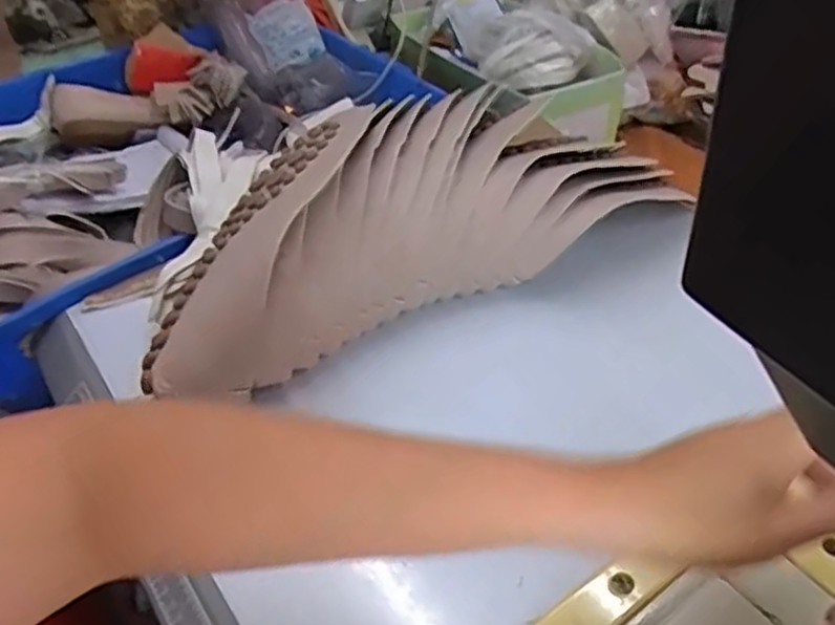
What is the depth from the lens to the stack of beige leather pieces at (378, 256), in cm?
57.9
